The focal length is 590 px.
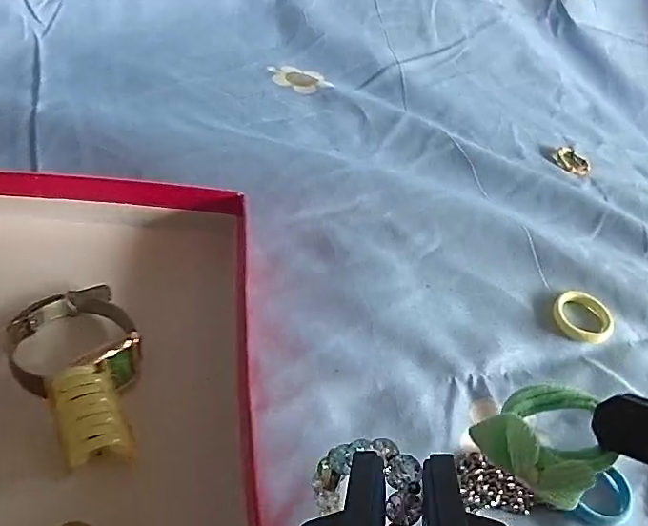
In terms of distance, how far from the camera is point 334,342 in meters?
0.274

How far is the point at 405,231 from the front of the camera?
1.092 ft

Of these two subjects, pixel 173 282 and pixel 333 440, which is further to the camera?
pixel 173 282

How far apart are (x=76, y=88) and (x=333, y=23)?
0.217 metres

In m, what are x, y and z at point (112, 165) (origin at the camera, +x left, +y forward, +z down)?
(0.124, 0.327, -0.058)

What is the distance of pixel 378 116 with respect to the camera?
0.411 m

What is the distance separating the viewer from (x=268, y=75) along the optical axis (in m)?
0.430

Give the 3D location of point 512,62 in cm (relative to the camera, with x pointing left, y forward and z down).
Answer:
(-17.3, 51.7, -19.4)

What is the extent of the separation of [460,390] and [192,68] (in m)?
0.303

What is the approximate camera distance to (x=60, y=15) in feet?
1.322

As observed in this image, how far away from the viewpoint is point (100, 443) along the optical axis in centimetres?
18.8

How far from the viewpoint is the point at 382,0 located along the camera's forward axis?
492 mm

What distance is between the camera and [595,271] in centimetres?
33.2

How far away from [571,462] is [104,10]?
445 millimetres

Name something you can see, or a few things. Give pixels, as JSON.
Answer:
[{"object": "chain", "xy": [495, 487]}, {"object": "box", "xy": [234, 363]}, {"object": "green scrunchie", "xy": [542, 434]}]

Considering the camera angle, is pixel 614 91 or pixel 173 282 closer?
pixel 173 282

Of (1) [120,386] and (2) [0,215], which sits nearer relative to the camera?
(1) [120,386]

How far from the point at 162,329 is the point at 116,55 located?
254mm
